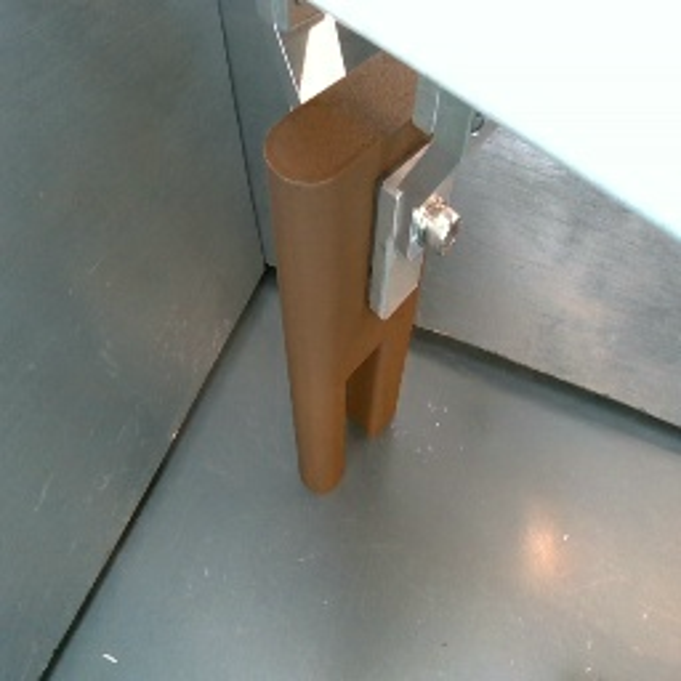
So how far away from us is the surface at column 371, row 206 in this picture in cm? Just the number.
13.7
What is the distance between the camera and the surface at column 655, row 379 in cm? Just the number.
22.4
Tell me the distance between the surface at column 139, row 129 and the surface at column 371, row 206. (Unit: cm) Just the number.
16.7
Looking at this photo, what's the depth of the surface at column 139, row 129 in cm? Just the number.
23.5
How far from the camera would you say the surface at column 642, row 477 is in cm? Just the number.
22.2
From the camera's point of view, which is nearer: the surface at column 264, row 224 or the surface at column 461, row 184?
surface at column 461, row 184
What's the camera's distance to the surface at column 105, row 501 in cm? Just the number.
20.0
